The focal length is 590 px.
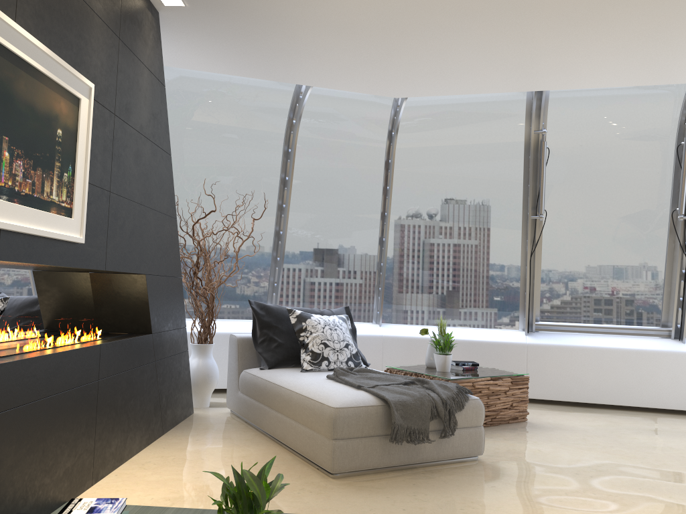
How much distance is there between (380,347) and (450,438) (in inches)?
111

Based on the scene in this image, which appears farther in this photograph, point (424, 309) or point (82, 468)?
point (424, 309)

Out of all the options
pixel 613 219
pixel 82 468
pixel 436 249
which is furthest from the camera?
pixel 436 249

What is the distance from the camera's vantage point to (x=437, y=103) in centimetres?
627

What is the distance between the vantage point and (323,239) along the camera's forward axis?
6.76m

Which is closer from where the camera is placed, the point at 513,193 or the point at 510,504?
the point at 510,504

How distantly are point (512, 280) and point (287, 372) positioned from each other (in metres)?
3.18

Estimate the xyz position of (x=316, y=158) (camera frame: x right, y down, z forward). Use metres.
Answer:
(-0.29, -1.08, 6.51)

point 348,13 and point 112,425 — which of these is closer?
point 112,425

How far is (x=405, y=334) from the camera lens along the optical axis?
663 cm

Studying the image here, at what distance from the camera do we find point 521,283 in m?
6.63

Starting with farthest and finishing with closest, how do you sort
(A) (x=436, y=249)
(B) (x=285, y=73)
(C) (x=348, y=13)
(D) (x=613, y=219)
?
(A) (x=436, y=249) → (D) (x=613, y=219) → (B) (x=285, y=73) → (C) (x=348, y=13)

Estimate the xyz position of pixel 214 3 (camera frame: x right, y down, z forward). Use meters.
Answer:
(-0.82, -1.62, 3.79)

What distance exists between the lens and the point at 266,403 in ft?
14.4

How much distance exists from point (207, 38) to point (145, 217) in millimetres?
1464

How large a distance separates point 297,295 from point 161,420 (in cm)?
277

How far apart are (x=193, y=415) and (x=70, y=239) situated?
2.64 metres

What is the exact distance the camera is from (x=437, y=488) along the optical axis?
3353 millimetres

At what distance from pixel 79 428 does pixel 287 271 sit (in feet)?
12.6

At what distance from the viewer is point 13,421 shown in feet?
7.98

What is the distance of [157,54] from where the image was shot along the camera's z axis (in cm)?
394

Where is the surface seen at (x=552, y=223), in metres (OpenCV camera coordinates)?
(2.27, -0.37, 6.45)

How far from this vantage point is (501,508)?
307cm
